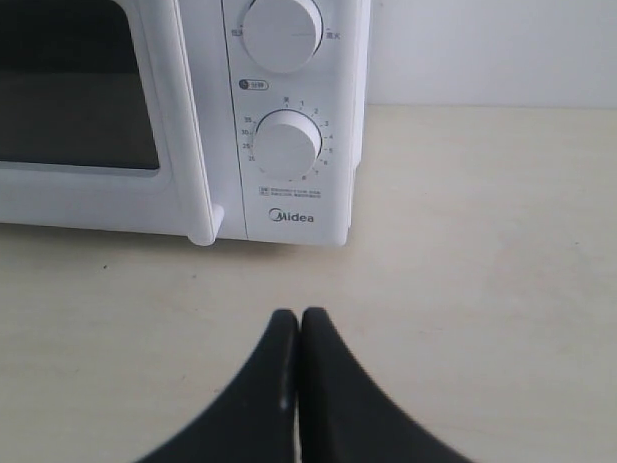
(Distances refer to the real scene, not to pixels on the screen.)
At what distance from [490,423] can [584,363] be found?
8.1 cm

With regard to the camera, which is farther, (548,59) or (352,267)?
(548,59)

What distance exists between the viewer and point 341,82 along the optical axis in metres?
0.30

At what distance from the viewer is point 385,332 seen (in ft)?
1.12

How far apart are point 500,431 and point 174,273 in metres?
0.25

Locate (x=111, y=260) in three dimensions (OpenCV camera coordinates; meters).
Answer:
(-0.163, 0.024, 0.410)

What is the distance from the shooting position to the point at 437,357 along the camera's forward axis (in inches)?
12.84

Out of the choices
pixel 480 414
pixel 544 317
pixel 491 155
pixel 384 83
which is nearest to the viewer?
pixel 480 414

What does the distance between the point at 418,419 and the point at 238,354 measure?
0.12 metres

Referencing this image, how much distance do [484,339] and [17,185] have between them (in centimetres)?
37.1

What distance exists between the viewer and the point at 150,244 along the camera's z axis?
42.5cm

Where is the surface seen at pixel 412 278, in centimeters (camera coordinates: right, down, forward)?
(8.1, 3.6, 38.5)

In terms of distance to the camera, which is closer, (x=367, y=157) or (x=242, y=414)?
(x=242, y=414)

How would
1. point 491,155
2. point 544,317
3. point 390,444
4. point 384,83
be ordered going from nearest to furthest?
point 390,444 → point 544,317 → point 491,155 → point 384,83

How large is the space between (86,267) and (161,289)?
73 mm

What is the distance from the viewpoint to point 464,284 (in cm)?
37.9

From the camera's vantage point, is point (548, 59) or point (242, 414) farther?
point (548, 59)

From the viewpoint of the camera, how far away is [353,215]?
452 mm

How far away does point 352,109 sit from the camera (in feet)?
1.05

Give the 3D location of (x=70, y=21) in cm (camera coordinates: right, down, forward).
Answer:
(-15.0, -13.2, 30.7)

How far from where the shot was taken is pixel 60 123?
362 millimetres

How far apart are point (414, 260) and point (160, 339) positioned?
0.20 m

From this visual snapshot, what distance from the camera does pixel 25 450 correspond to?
0.28m
